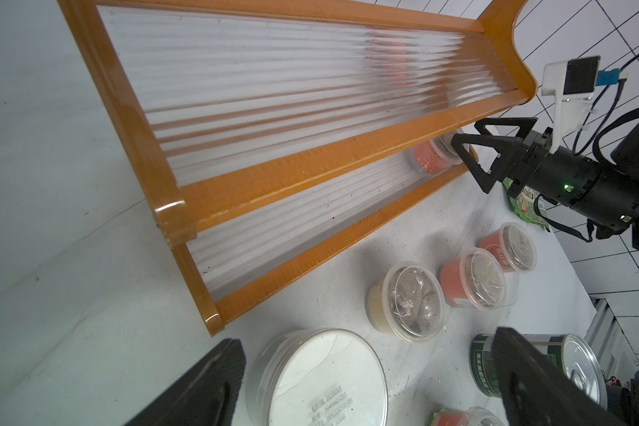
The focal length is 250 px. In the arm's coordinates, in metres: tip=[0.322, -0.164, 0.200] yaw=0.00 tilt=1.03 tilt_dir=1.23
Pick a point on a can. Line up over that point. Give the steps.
Can: at (567, 351)
Going straight down, the gripper lands at: (283, 343)
Error right in the picture ≈ 0.301 m
Error up in the picture ≈ -0.008 m
Picture right, in the arm's axes = (cos(yaw), sin(yaw)) = (cos(0.00), sin(0.00)) = (1.000, 0.000)
Picture up, in the arm's axes = (-sin(yaw), cos(yaw)) = (0.000, 1.000)
Move = error right × picture right + error up × picture up = 0.301 × (1.000, 0.000) + (-0.008) × (0.000, 1.000) = (0.301, -0.008) m
Target = tip + move = (0.322, -0.164) + (0.301, -0.008) = (0.623, -0.172) m
Length of the move = √(0.301² + (-0.008)²) = 0.301 m
Already lined up (within 0.02 m)? 0.301 ≥ 0.02, so no
